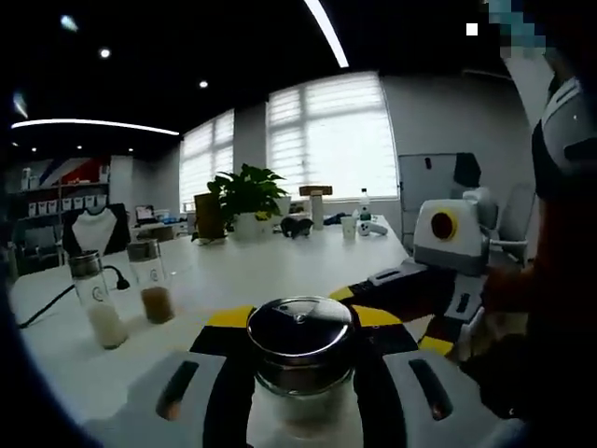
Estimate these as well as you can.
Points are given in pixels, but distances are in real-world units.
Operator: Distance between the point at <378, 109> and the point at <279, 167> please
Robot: It comes to 5.1 feet.
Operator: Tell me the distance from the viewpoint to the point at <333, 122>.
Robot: 7.5 feet, roughly.
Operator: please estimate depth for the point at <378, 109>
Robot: Its depth is about 6.7 feet.
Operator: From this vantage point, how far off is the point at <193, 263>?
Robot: About 1.7 feet from the camera.
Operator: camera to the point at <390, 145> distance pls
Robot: About 6.7 feet from the camera.
